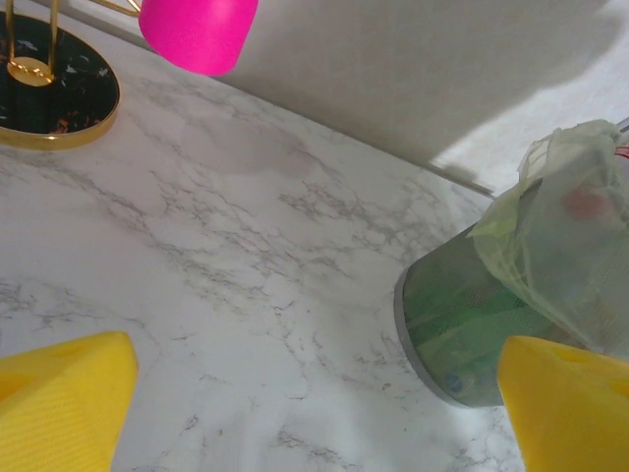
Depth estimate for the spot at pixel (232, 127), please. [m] 0.504 meters
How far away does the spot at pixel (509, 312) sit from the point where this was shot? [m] 0.386 meters
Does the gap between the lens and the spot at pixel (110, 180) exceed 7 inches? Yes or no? Yes
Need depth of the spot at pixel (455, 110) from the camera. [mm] 642 millimeters
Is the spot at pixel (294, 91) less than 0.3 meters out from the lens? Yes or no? No
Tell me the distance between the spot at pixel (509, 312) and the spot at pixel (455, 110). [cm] 38.5 centimeters
